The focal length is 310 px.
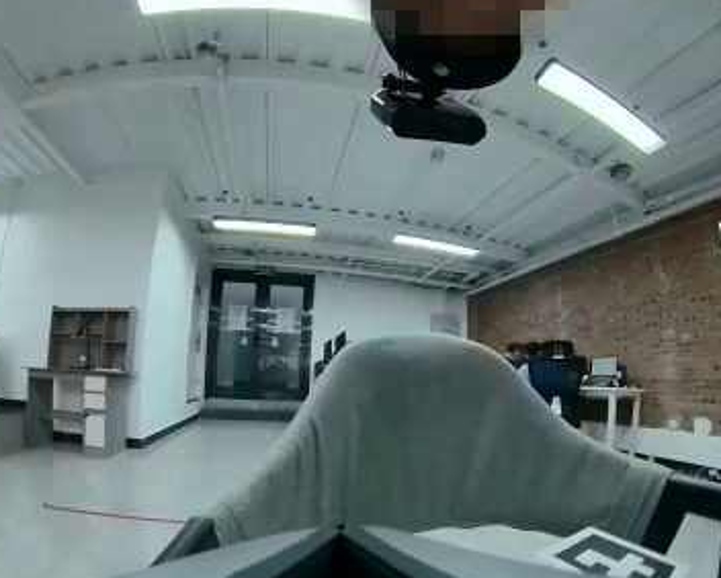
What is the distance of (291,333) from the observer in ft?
14.56

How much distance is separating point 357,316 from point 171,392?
2.87m

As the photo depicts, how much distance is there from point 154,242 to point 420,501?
320.1 cm

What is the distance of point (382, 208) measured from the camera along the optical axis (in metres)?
4.00

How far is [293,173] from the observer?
3320 millimetres

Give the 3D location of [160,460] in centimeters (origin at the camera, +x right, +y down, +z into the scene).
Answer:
(-161.7, 130.1, 189.2)

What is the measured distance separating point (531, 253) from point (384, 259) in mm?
2315

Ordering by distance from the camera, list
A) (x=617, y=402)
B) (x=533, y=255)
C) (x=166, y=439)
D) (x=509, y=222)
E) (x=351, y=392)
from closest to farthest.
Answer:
1. (x=351, y=392)
2. (x=166, y=439)
3. (x=617, y=402)
4. (x=509, y=222)
5. (x=533, y=255)

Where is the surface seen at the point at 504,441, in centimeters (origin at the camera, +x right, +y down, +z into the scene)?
(19.7, 19.2, 35.5)

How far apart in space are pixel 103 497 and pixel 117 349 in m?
1.47

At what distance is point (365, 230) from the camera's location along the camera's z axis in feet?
13.55

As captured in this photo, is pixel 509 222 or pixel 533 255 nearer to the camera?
pixel 509 222

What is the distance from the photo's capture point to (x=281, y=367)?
13.949 ft

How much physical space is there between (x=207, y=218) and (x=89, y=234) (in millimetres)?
1427

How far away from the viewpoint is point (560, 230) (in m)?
4.04

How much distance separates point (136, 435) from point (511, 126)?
4.16m

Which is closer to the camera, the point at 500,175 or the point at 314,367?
the point at 500,175

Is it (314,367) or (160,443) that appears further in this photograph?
(314,367)

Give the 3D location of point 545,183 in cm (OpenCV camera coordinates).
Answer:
(200.5, -122.8, 321.2)

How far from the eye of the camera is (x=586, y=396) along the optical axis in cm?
276.8

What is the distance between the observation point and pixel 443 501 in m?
0.32

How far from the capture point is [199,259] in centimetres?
422.2

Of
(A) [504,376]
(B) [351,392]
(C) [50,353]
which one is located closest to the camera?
(B) [351,392]
